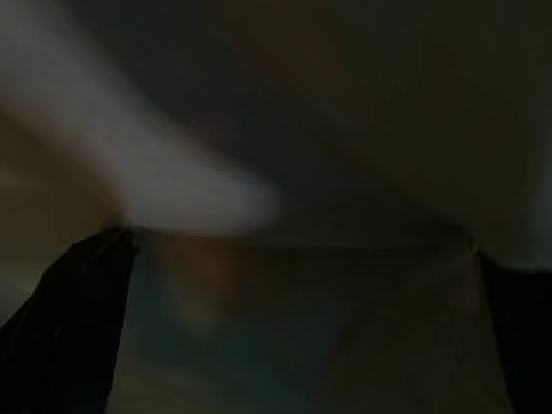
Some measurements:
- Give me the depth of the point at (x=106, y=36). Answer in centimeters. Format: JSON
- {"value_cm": 7.4}
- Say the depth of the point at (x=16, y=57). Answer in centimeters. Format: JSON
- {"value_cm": 7.9}
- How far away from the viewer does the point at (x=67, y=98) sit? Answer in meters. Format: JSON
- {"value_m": 0.082}
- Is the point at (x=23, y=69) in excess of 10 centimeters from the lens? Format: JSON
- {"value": false}
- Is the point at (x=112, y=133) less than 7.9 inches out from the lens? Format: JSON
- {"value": true}
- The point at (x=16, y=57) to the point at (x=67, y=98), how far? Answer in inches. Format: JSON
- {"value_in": 0.3}
